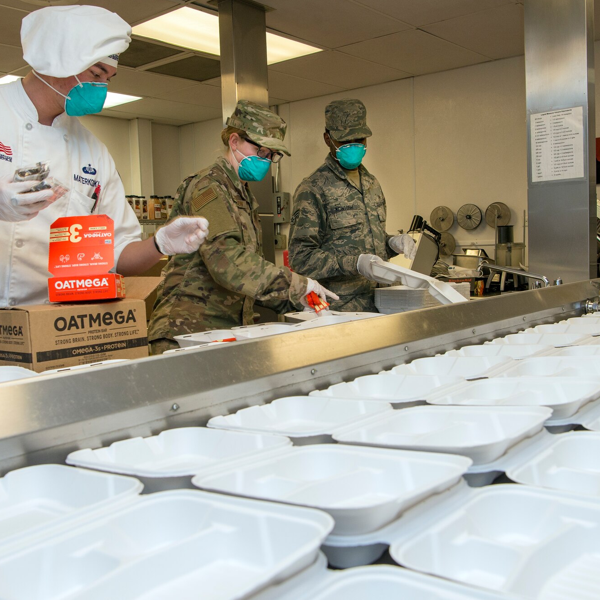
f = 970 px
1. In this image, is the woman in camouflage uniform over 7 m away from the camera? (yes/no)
No.
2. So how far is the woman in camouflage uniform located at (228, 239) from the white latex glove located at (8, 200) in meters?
That's roughly 1.11 m.
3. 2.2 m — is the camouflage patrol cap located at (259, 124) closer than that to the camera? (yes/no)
No.
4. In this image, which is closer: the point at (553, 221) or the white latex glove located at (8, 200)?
The nearer one is the white latex glove located at (8, 200).
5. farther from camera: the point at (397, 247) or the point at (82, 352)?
The point at (397, 247), it's more distant.
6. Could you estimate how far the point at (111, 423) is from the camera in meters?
About 1.83 m from the camera.
